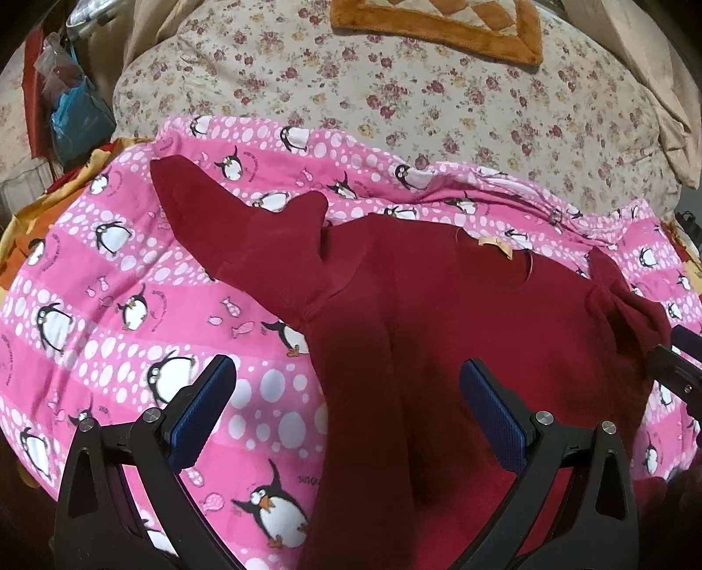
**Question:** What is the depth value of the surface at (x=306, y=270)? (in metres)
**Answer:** 0.211

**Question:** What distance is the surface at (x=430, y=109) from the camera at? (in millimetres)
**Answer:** 360

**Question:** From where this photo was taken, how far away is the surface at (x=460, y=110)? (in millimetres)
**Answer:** 357

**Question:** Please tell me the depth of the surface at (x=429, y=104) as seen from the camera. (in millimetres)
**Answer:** 356

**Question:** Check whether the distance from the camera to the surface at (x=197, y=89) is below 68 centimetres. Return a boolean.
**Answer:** true

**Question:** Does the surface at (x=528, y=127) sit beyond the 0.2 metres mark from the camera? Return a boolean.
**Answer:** true

